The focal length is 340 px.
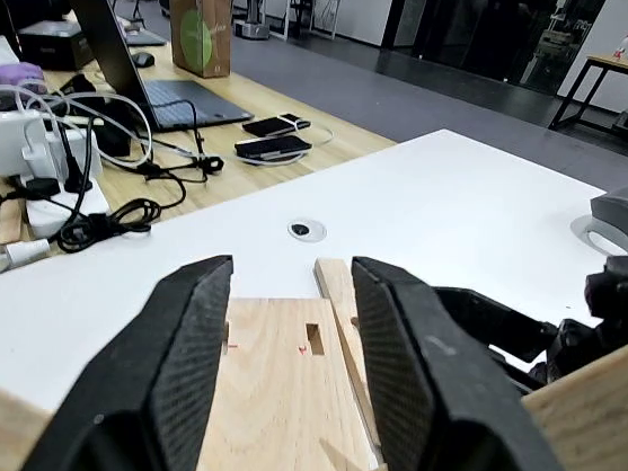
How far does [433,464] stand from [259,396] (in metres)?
0.24

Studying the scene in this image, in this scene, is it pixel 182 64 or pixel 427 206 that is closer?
pixel 427 206

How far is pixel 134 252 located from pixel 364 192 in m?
0.41

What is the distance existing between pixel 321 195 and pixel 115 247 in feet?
1.11

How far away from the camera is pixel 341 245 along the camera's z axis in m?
0.50

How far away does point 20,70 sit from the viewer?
775 mm

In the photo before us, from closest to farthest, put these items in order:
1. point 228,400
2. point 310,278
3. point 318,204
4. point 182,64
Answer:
1. point 228,400
2. point 310,278
3. point 318,204
4. point 182,64

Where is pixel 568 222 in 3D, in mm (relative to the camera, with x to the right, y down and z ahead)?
(468, -22, 662)

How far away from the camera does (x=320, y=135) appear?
0.87 metres

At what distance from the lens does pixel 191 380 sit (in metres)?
0.06

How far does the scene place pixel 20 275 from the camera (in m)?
0.36

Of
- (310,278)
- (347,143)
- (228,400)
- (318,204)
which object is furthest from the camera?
(347,143)

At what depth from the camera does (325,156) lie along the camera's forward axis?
0.78 m

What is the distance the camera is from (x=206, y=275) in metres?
0.08

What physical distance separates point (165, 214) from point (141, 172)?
5.58 inches

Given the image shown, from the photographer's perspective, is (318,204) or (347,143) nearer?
(318,204)

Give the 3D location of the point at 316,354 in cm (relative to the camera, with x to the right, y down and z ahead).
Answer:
(0.2, 11.1, 31.2)

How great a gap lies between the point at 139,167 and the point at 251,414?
50.2 centimetres

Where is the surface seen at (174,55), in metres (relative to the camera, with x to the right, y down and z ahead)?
(-0.498, -0.637, 1.230)

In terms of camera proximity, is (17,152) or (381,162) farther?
(381,162)

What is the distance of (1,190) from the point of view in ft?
1.57

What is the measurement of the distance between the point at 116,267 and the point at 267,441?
10.81 inches

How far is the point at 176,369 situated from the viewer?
0.192ft
